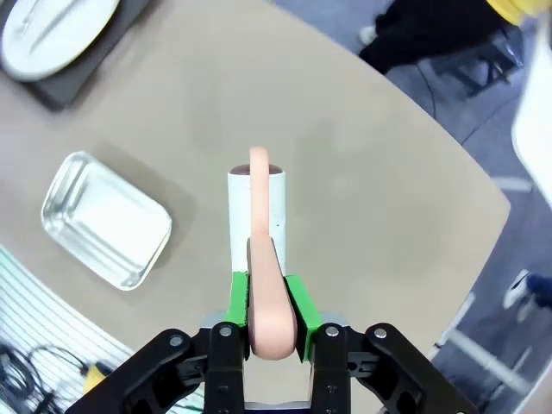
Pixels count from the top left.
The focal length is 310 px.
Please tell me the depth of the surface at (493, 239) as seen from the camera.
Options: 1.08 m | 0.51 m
0.51 m
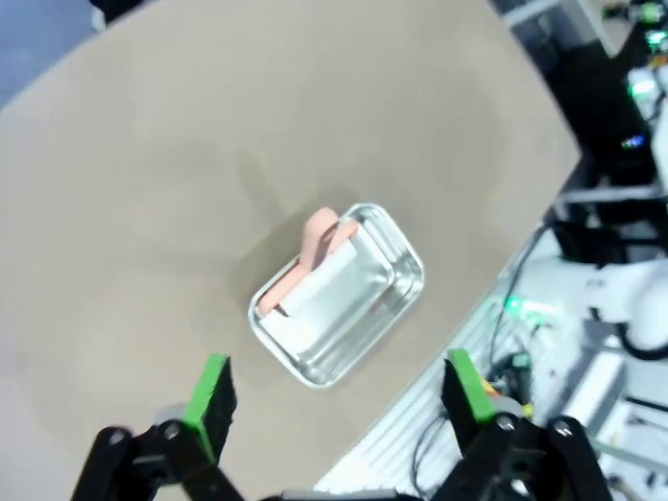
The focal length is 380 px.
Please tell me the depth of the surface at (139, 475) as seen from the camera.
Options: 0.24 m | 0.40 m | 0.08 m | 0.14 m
0.08 m
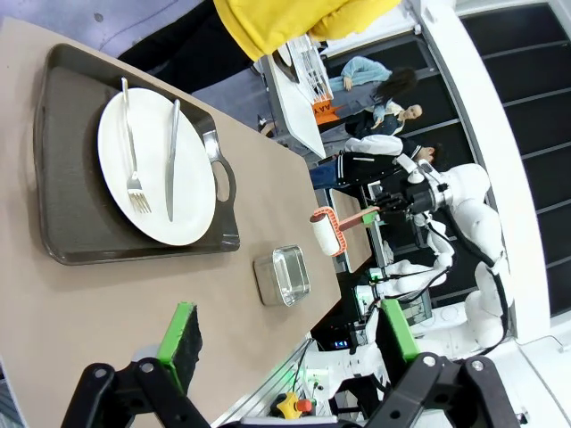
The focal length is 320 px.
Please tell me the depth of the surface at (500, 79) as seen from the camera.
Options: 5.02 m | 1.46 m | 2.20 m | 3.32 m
3.32 m
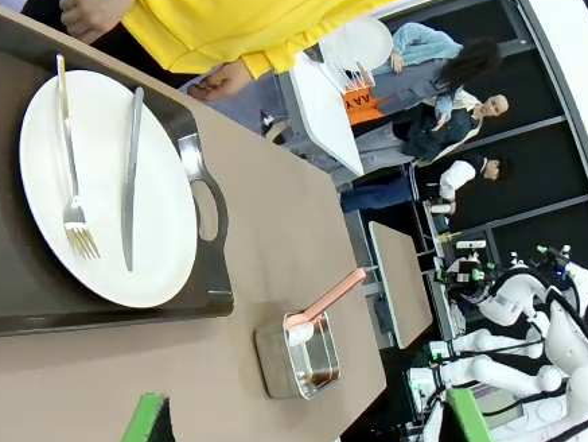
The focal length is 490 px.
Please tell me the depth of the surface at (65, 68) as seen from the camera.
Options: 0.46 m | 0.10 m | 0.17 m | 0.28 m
0.46 m
